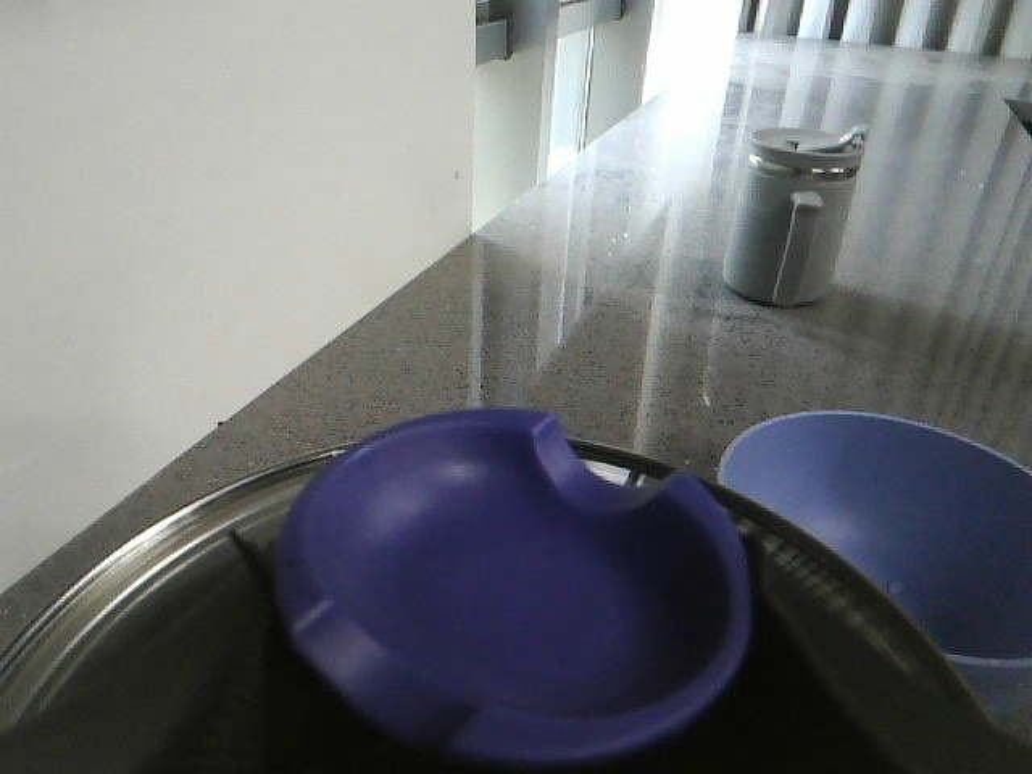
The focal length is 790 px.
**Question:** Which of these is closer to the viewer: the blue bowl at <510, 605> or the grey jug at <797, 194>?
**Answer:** the blue bowl

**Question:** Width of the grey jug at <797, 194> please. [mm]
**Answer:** around 80 millimeters

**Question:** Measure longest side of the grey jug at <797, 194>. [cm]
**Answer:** around 13.6 centimeters

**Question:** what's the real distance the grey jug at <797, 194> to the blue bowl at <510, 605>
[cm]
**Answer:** around 54.1 centimeters

